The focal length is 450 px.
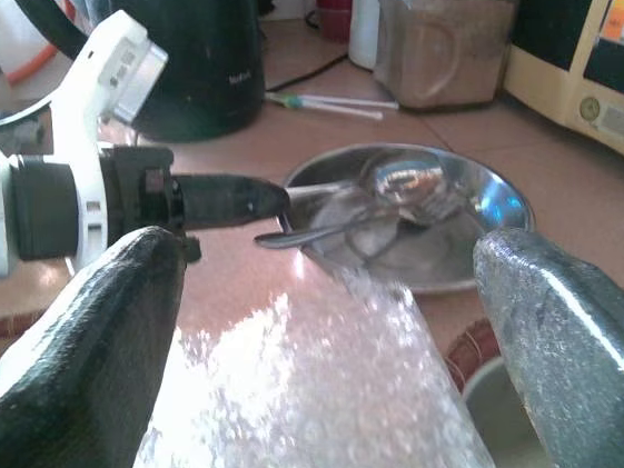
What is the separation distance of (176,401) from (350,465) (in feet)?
0.262

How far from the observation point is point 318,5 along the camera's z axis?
0.667 metres

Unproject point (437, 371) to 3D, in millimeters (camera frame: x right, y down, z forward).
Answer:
(49, 54, 174)

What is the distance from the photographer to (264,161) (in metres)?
0.396

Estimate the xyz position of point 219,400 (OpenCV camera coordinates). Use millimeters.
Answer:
(-38, 68, 183)

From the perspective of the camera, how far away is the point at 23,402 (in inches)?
2.09

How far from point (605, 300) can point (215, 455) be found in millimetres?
146

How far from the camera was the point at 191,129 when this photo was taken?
0.421 meters

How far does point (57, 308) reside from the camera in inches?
2.63

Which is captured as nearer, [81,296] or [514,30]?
[81,296]

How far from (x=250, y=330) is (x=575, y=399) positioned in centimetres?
15.7

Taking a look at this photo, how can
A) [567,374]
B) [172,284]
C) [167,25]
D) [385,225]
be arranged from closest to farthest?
[567,374]
[172,284]
[385,225]
[167,25]

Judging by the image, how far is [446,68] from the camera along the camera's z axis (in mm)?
427

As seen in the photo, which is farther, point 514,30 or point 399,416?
point 514,30

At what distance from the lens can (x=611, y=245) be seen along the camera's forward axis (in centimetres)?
29.5

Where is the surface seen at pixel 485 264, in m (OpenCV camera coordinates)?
(0.036, 0.006, 0.093)

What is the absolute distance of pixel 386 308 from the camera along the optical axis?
0.197 metres

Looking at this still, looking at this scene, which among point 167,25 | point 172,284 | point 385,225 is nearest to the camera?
point 172,284

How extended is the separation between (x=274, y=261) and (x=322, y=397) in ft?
0.412

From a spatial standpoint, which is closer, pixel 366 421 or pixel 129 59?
pixel 366 421

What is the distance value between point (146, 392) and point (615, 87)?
39.1 centimetres

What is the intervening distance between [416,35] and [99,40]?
0.303 meters

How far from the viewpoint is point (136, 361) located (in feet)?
0.232
